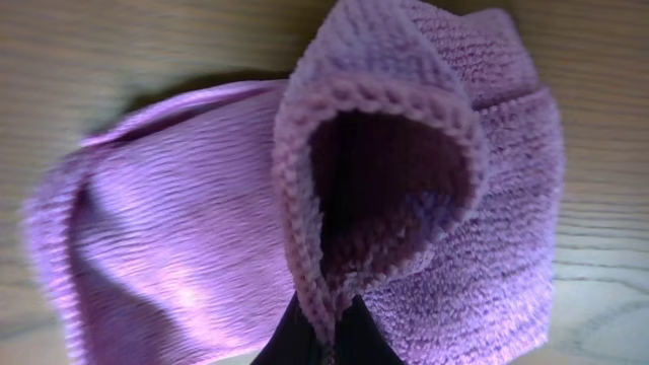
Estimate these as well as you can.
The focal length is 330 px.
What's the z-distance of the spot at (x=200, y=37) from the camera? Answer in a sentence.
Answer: It's 11.4 cm away.
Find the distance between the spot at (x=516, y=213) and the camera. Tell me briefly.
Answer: Somewhere near 13.0 cm.
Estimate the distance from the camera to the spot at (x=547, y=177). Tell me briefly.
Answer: Close to 13.1 cm.
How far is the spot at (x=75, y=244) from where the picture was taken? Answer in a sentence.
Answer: It's roughly 11.8 cm from the lens.
